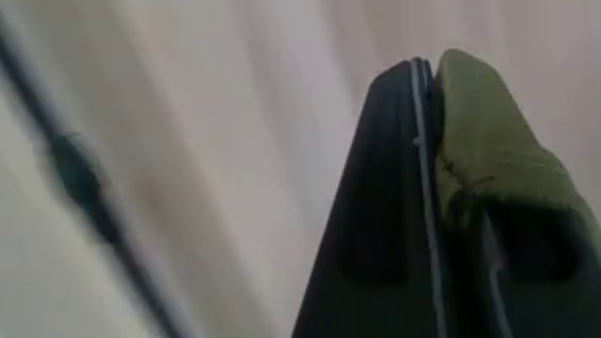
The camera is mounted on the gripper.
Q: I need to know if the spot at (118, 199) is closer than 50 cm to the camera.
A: No
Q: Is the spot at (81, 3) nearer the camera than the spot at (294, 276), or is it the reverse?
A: The spot at (81, 3)
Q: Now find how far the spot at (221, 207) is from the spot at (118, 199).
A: About 15.7 cm
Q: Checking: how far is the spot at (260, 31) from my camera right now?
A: About 63.2 cm
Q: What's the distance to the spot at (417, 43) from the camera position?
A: About 74.3 cm
